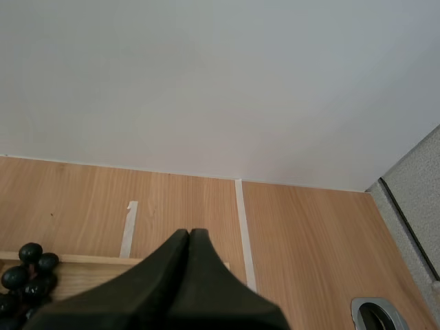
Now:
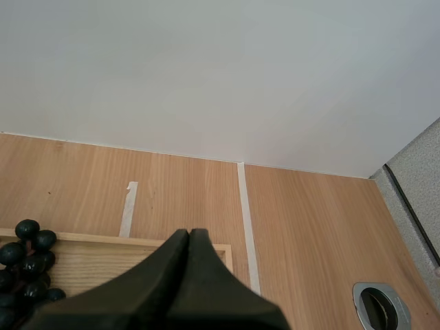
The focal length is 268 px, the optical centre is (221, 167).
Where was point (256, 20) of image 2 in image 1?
[249, 49]
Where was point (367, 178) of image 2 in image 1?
[363, 191]
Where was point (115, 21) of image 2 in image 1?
[115, 52]
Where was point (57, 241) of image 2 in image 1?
[59, 263]
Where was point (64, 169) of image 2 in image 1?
[66, 190]
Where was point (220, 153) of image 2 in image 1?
[218, 171]
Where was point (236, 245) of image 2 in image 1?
[234, 263]
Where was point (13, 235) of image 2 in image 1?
[16, 258]
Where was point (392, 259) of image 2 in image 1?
[389, 273]
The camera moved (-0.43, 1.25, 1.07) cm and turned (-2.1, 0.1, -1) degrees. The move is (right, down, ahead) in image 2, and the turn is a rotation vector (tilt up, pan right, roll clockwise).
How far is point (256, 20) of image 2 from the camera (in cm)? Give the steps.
Match in image 1: (249, 49)
Lens distortion: small
With the camera's turn undone = (249, 49) rotated by (2.1, -0.1, 1) degrees = (251, 38)
Shift in y = 38 - 20 = 18 px
Pixels from centre = 38 - 167 = -129 px
Depth = (focal length * move down - pixels from centre * move ahead) / shift = (268 * 1.25 - (-129) * 1.07) / 18 = (335 - (-138.03)) / 18 = 473.03 / 18 = 26.3 cm
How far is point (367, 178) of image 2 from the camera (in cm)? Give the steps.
Match in image 1: (363, 191)
Lens distortion: small
With the camera's turn undone = (363, 191) rotated by (2.1, -0.1, 1) degrees = (362, 184)
Shift in y = 184 - 178 = 6 px, too small to triangulate
Depth by eye: about 50.5 cm
